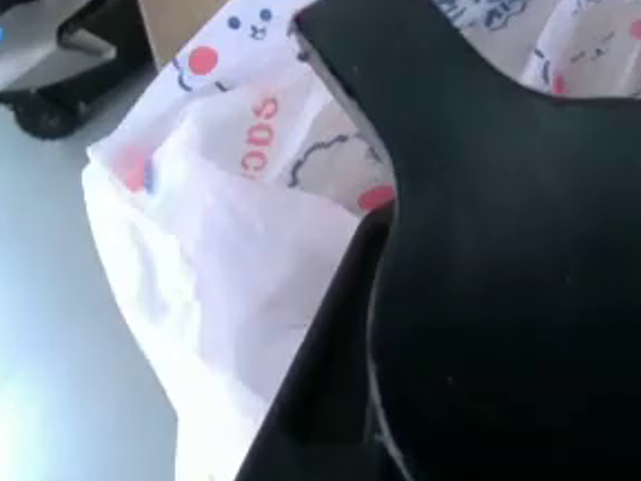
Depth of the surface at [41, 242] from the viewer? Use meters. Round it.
1.65 meters
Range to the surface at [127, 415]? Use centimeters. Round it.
132 centimeters
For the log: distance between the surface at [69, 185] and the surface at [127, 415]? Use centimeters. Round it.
61 centimeters
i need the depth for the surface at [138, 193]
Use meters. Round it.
0.29 meters
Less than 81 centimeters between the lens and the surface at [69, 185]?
no
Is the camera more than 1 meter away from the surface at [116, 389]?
yes
